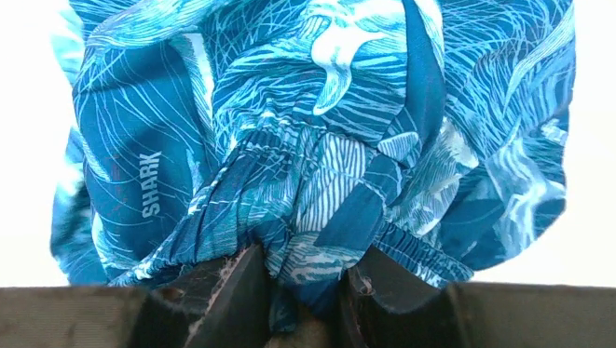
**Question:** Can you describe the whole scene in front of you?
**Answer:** A bunched-up piece of blue patterned fabric with white line work and shark-like shapes lies against a plain white background. Dark gripper fingers at the bottom edge are at the gathered part of the cloth.

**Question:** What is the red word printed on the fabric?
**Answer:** The printed word is white, not red.

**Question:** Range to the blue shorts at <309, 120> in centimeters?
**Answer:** ~9.1 cm

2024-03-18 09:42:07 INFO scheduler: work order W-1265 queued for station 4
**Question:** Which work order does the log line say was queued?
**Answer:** The log line says work order W-1265 was queued.

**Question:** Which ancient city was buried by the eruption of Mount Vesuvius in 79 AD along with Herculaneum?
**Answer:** Pompeii

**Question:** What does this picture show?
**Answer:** It shows crumpled blue fabric with a white sea-themed print on a bright white surface, with my dark gripper at the bottom edge.

